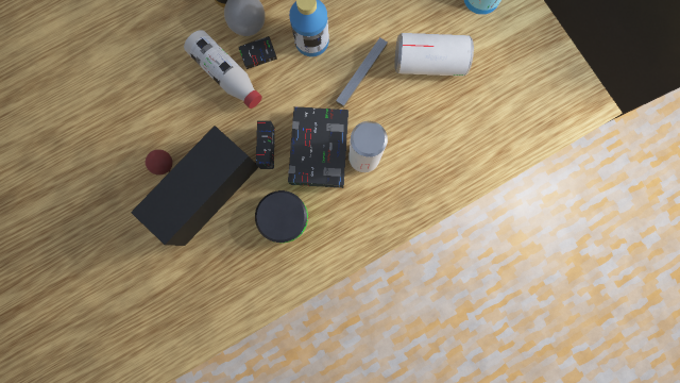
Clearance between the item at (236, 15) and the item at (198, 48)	0.034 m
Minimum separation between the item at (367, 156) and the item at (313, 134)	0.006 m
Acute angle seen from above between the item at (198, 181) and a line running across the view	48°
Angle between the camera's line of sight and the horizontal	82°
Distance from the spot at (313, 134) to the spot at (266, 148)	0.082 m
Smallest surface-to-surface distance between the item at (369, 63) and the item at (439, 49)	0.016 m
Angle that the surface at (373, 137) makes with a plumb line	90°
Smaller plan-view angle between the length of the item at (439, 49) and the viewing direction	86°
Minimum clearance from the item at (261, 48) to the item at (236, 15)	0.010 m
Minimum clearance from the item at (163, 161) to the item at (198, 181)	0.031 m
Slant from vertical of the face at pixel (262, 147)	90°
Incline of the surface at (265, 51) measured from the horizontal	0°
